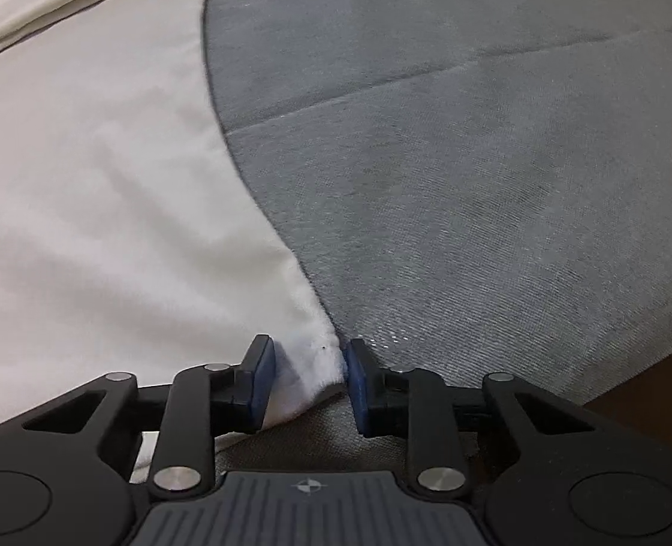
What's the depth to the surface at (x=327, y=68) in centimeters? Number only. 22.6
What's the depth to the surface at (x=199, y=80) in centimeters? Number only. 22.8
What's the depth to the surface at (x=527, y=261) in centimeters? Number only. 18.1
What's the depth to the surface at (x=306, y=295) in centimeters? Number only. 17.6
What's the depth to the surface at (x=300, y=330) in centimeters? Number only. 16.3
